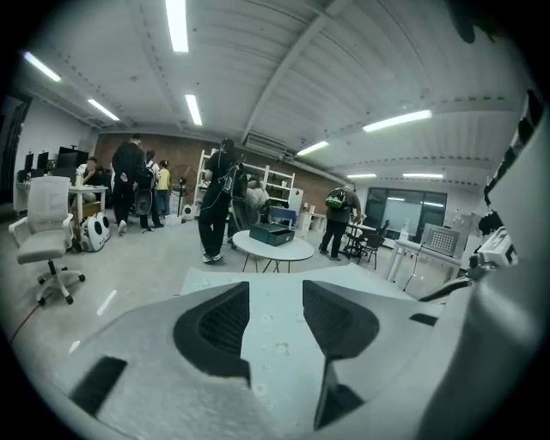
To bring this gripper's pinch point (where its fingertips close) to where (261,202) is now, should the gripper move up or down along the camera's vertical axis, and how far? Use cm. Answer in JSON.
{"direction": "up", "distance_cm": 29.2}

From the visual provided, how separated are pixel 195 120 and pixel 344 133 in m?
3.461

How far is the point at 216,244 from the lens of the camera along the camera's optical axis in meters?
1.516

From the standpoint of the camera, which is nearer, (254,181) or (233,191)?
(233,191)

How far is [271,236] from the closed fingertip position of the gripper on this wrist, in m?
0.591

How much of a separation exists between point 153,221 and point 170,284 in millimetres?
1944

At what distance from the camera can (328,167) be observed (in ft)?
16.866

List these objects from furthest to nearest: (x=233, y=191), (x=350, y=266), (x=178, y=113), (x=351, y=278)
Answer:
(x=178, y=113)
(x=233, y=191)
(x=350, y=266)
(x=351, y=278)

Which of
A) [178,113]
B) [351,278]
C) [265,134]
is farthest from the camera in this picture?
[265,134]

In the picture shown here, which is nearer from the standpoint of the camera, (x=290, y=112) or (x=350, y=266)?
(x=350, y=266)

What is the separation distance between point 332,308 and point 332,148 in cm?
443.8

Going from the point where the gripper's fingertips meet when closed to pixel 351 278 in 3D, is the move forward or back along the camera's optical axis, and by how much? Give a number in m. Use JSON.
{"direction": "forward", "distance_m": 0.348}

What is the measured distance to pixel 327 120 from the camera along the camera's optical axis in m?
2.301

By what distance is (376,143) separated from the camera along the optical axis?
249.1 centimetres

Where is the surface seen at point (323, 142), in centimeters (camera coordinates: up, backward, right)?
(182.1, -271.2, 115.7)

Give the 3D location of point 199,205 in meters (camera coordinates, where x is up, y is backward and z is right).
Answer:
(0.379, -3.462, -2.177)

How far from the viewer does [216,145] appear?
375.5cm

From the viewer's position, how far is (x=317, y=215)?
530.1 centimetres

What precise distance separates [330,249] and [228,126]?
4348 millimetres

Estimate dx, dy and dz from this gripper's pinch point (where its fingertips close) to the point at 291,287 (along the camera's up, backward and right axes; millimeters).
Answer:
(-158, -259, 44)

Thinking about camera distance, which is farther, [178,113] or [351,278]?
[178,113]

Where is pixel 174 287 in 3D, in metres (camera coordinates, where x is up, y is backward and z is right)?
(-0.655, -0.969, -0.949)

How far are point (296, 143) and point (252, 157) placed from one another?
1.560m

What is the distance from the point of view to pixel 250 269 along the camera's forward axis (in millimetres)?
1648

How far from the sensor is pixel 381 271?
2.074 m

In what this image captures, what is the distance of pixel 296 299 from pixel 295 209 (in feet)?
14.664

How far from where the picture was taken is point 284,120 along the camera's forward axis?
2668mm
